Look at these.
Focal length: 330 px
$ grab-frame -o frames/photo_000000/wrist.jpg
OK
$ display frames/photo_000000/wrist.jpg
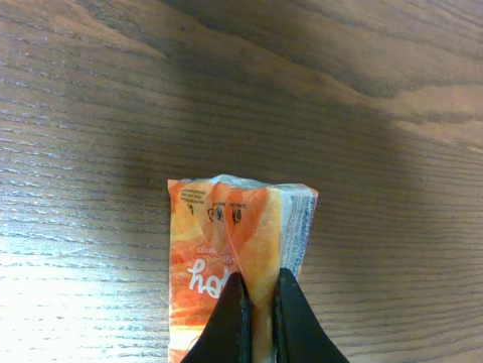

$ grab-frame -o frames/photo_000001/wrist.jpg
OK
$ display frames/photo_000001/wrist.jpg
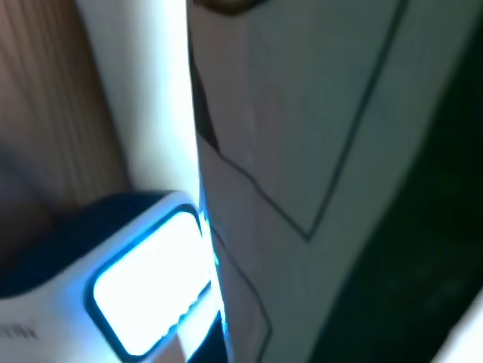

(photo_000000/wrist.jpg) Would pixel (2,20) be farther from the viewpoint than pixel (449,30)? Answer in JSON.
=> {"value": false}
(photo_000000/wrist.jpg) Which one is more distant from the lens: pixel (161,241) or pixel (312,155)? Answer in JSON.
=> {"value": "pixel (312,155)"}
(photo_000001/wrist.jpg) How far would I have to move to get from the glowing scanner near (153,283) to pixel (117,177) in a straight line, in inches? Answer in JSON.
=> {"value_in": 5}
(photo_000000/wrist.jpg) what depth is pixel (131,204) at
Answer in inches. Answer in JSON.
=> {"value_in": 6}
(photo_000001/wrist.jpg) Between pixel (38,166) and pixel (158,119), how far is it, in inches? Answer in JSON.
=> {"value_in": 4}
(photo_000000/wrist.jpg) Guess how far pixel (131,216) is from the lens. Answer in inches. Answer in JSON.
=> {"value_in": 6}
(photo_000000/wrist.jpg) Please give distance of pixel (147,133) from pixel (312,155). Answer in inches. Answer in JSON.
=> {"value_in": 3}
